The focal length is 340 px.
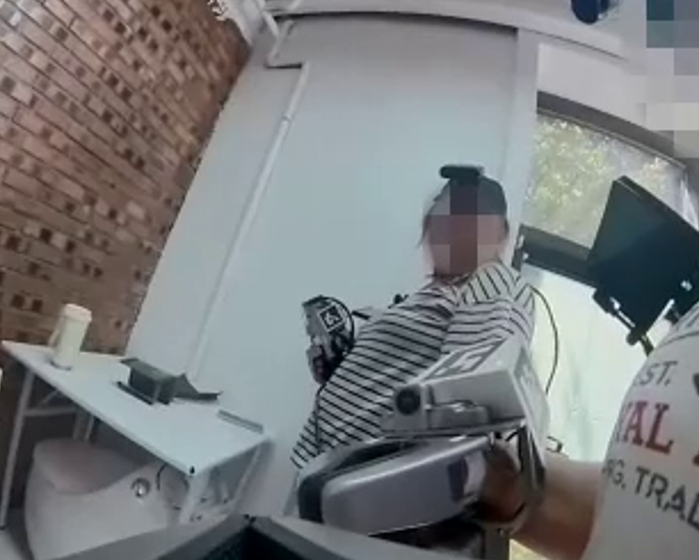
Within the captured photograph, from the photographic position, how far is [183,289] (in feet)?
4.87

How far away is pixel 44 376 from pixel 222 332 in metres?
0.77

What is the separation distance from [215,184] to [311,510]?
1776 millimetres

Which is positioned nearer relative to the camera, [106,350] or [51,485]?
[51,485]

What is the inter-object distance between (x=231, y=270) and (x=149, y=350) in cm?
55.4

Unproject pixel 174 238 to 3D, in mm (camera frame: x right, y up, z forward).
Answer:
(-860, 234, 1594)

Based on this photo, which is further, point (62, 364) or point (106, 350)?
point (106, 350)

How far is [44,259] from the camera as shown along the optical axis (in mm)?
935

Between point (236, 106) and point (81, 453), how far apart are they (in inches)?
75.76

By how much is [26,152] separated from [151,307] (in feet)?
2.96

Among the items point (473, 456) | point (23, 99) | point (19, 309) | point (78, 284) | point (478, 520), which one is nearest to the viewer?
point (473, 456)

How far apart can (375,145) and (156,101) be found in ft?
3.32

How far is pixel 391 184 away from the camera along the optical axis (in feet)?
5.06

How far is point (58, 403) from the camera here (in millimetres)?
946

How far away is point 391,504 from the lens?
14.0 centimetres

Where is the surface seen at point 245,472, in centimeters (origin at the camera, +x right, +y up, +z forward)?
(-32.4, -64.5, 100.2)

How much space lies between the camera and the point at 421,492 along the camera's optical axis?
5.74 inches

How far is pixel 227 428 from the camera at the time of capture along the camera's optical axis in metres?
0.92

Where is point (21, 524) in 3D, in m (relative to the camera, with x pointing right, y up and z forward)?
(-1.233, -0.943, 0.721)

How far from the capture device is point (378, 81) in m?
1.76

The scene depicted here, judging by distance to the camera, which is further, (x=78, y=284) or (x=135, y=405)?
(x=78, y=284)

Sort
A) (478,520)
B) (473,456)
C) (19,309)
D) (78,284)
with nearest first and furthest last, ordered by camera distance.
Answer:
(473,456) < (478,520) < (19,309) < (78,284)

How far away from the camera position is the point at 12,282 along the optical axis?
81.4 cm
